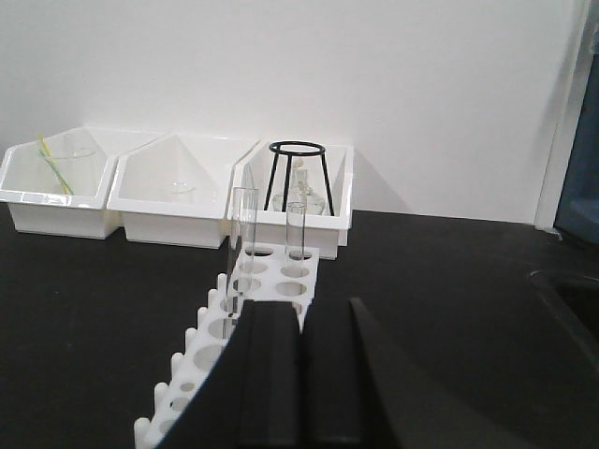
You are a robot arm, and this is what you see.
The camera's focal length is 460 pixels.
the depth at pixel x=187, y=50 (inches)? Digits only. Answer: 29.4
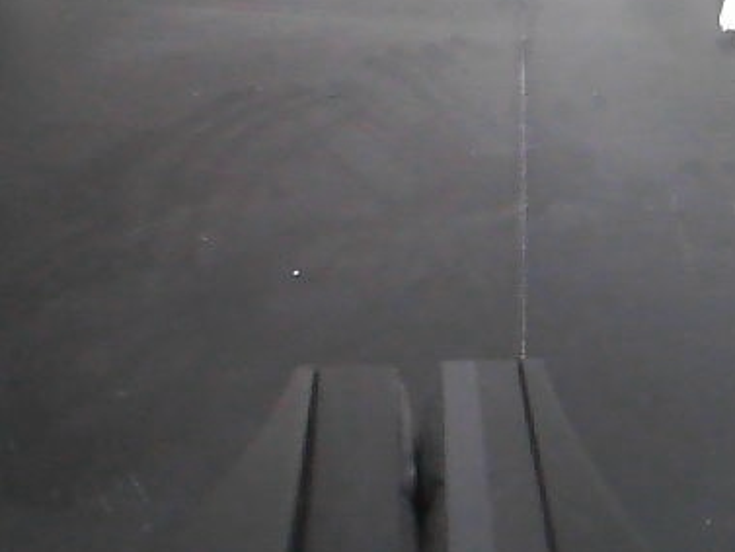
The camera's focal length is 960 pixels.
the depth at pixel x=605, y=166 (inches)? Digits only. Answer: 18.2
